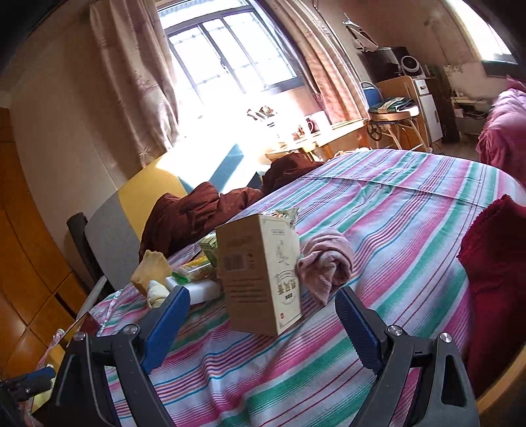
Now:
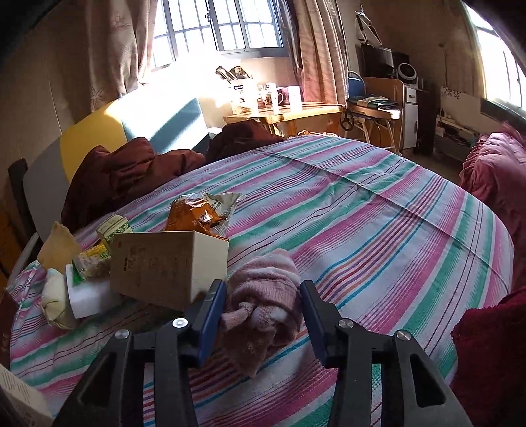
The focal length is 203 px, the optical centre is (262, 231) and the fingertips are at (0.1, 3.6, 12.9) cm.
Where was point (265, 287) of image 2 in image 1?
[326, 243]
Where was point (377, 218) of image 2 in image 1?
[397, 202]
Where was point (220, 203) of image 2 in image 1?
[286, 215]
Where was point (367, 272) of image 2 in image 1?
[391, 235]
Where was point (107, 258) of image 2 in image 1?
[207, 265]
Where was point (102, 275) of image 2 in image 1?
[203, 278]
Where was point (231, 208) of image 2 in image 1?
[295, 217]
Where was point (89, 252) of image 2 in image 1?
[189, 264]
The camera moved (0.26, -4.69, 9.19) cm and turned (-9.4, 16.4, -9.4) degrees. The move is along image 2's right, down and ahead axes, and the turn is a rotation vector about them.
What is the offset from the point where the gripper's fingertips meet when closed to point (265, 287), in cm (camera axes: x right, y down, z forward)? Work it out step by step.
Match in image 1: (326, 243)
Lens distortion: small
Without the rotation = (326, 243) rotated by (9.4, -16.4, 9.4) degrees = (266, 215)
Parallax in y = 215 - 287 = -72 px
Pixels from centre = 215 - 231 = -16 px
Depth = (focal length × move down - pixels from centre × move ahead) / parallax = (203 × (-4.69) - (-16) × 9.19) / (-72) = (-952.07 - (-147.04)) / (-72) = -805.03 / (-72) = 11.2 cm
Right of the camera = (x - centre x) × depth / focal length = (265 - 262) × 11.2 / 203 = 0.2 cm
Down from the camera = (y - centre y) × depth / focal length = (287 - 231) × 11.2 / 203 = 3.1 cm
Offset = (right, down, depth) - fingertips = (0.2, 3.1, 11.2) - (0.1, 3.6, 12.9) = (0.1, -0.5, -1.7) cm
Between the fingers? yes
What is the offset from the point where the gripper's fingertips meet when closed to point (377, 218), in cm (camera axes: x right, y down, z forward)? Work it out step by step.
Match in image 1: (397, 202)
Lens distortion: too large to triangulate
Depth ≈ 20.3 cm
Right of the camera ≈ 13.1 cm
Down from the camera ≈ -1.5 cm
Offset = (right, down, depth) - fingertips = (13.1, -1.5, 20.3) - (0.1, 3.6, 12.9) = (13.0, -5.1, 7.4) cm
Between the fingers? no
